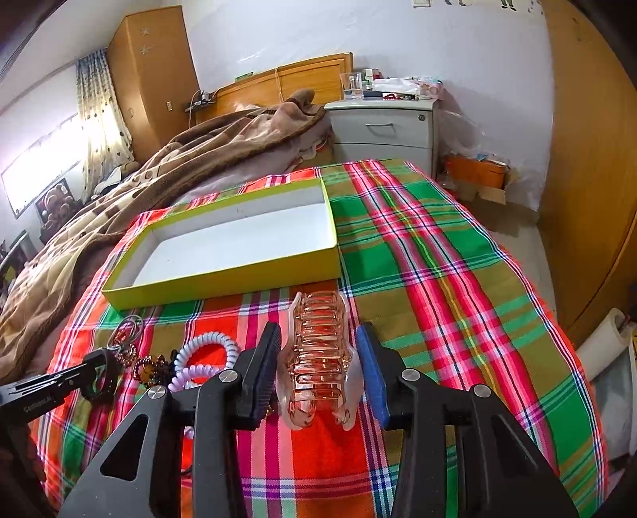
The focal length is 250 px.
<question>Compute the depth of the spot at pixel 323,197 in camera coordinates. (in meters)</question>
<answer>About 0.307 m</answer>
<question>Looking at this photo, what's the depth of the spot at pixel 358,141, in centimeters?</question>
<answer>About 81.9 cm</answer>
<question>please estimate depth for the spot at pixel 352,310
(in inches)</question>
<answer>About 7.1 in</answer>
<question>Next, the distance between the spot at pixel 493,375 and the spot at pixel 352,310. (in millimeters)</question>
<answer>About 114 mm</answer>
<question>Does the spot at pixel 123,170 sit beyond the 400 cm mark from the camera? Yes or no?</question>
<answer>No</answer>
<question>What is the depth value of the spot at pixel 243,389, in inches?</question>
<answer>About 2.8 in</answer>
